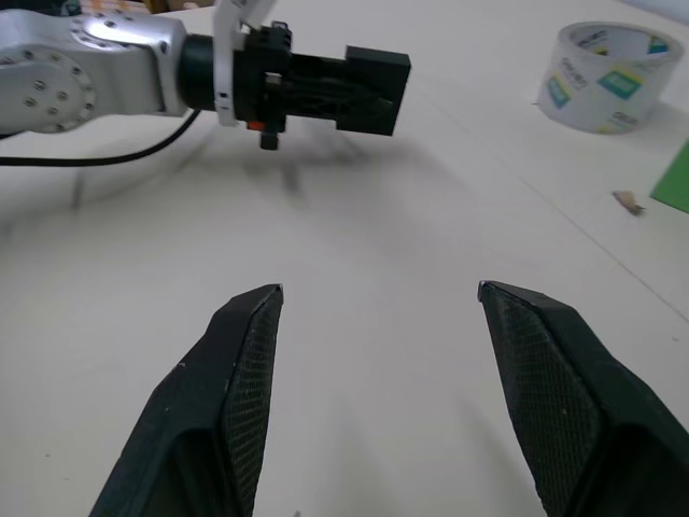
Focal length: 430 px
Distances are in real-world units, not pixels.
range pixel <229, 176> to pixel <208, 91>: 0.064 metres
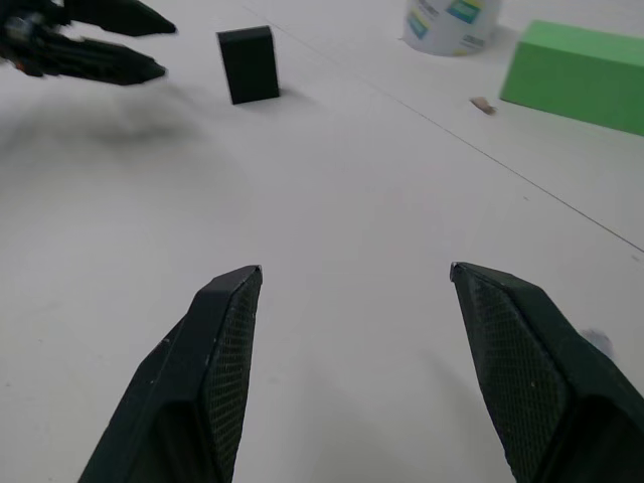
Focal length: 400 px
range pixel <38, 448> to pixel <223, 397>: 0.150 metres
